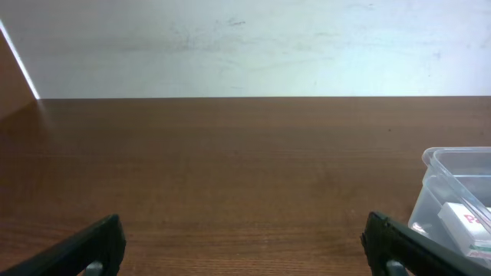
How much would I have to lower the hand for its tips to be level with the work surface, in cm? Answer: 16.4 cm
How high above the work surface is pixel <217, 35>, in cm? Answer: 14.6 cm
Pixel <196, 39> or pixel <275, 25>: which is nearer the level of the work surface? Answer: Pixel <196, 39>
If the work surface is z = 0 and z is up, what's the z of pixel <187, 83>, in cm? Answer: 3.7 cm
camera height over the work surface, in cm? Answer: 24.3 cm
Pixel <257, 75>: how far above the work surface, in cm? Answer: 5.4 cm
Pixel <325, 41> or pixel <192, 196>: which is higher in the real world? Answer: Pixel <325, 41>
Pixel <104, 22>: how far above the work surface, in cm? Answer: 17.9 cm
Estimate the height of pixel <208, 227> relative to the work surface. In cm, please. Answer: 0.0 cm
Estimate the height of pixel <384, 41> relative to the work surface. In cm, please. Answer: 13.1 cm
